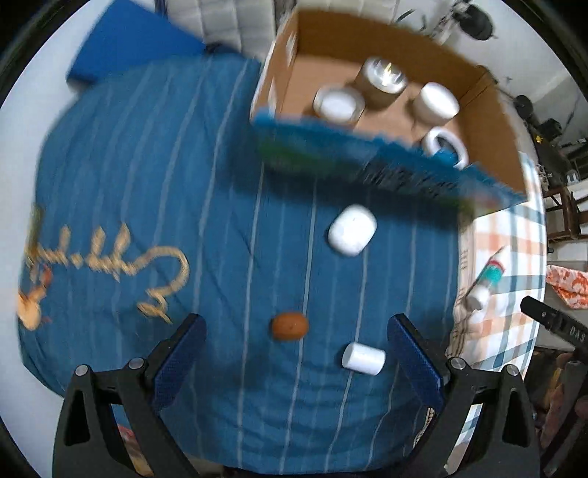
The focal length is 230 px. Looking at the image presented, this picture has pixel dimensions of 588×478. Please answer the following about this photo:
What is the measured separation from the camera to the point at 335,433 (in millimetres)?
243

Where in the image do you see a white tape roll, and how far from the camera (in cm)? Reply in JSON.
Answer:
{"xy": [445, 145], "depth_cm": 24.1}

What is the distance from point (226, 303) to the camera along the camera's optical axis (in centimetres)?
25.8

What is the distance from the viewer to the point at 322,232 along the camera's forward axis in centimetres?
26.7

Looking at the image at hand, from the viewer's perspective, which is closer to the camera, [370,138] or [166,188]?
[370,138]

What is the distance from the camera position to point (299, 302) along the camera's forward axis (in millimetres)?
260

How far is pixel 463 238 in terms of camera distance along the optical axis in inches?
10.79

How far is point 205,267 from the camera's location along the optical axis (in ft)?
0.855

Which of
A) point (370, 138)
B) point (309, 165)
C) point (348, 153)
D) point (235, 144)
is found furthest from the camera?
point (235, 144)

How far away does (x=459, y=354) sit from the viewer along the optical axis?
25.9 centimetres

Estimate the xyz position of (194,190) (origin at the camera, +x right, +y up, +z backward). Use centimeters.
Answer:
(-12.9, 7.5, -26.8)

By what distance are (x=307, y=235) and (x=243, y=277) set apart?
0.091m

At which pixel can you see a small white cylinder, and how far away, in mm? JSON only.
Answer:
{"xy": [363, 359], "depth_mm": 235}

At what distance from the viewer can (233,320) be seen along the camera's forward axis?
0.840ft

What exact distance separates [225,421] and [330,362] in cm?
17.7

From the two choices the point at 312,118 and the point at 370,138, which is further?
the point at 312,118

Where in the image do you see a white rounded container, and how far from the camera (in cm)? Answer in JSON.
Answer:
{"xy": [352, 230], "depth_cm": 25.4}

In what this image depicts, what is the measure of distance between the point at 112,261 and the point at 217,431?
0.969ft

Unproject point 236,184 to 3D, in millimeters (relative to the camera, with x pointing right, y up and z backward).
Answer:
(-72, 80, -270)

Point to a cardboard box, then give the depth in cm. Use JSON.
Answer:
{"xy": [279, 62], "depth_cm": 20.9}

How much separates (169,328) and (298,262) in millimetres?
192
